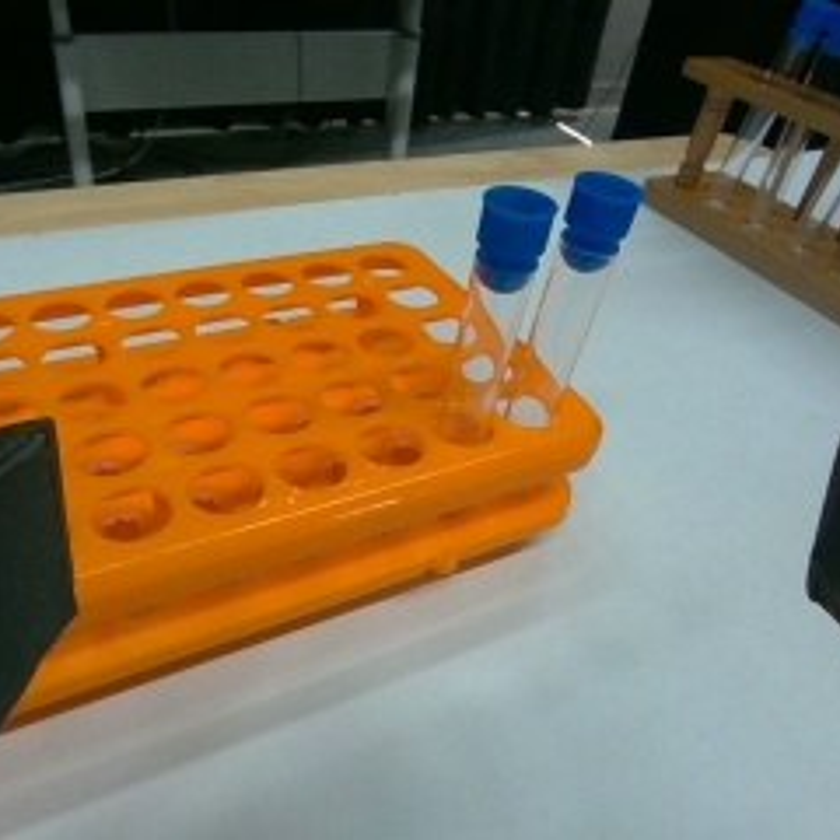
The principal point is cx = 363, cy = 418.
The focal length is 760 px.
Q1. Give me the signed offset of the blue-capped test tube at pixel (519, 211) from the camera along each of the axes x right, y down, z forward, in inches.
A1. 1.3, -1.7, 6.3

